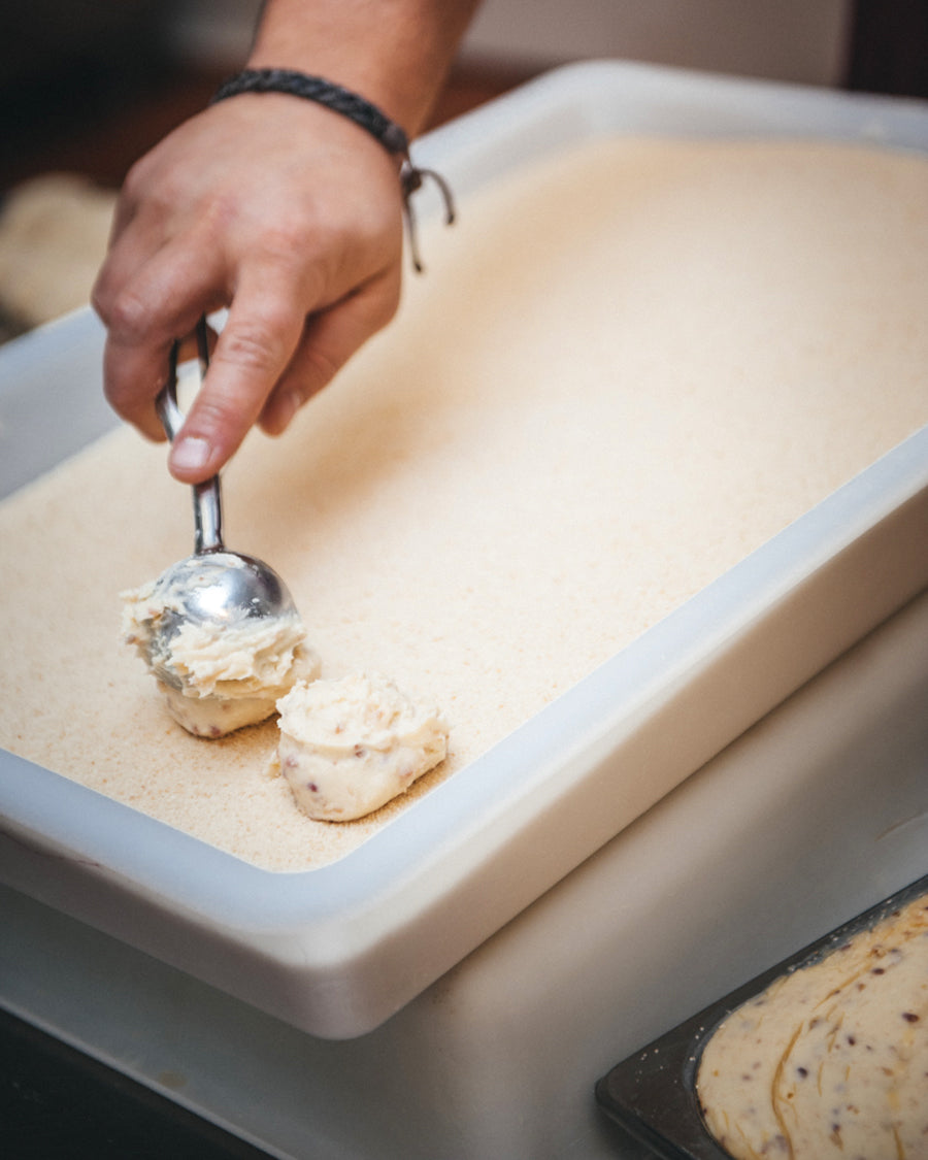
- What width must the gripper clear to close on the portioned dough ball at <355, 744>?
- Best guess: 51 millimetres.
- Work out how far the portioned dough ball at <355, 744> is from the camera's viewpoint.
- Looks like 570 millimetres.
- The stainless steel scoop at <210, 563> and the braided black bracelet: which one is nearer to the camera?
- The stainless steel scoop is nearer the lens.
